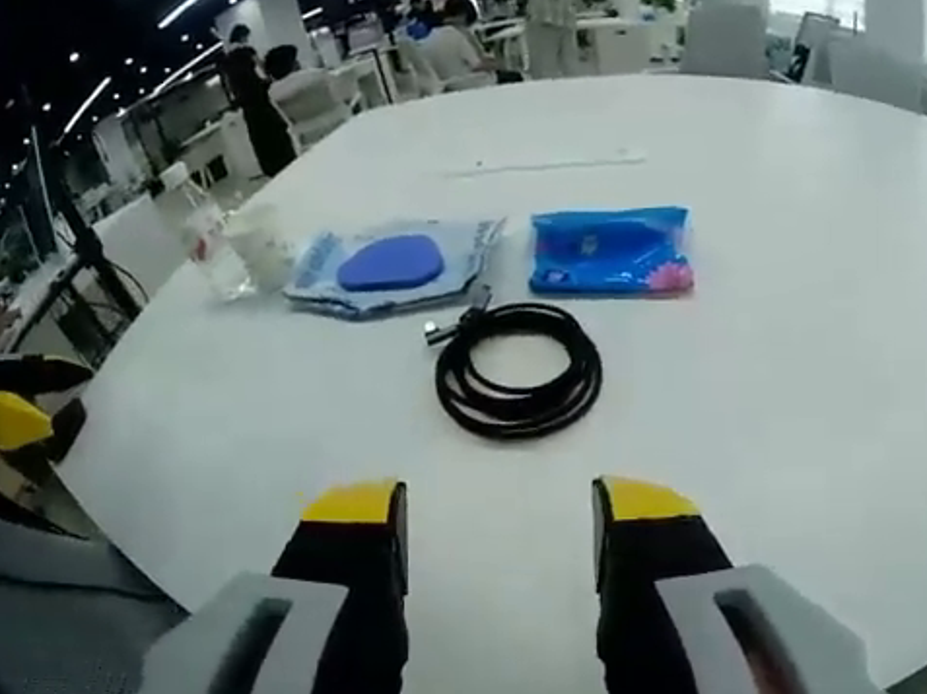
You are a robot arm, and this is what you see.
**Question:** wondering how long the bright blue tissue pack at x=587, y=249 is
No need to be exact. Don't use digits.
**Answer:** One hundred twenty-three millimetres.

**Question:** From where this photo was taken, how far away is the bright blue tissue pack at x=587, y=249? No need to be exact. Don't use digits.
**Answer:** Three hundred thirty-two millimetres.

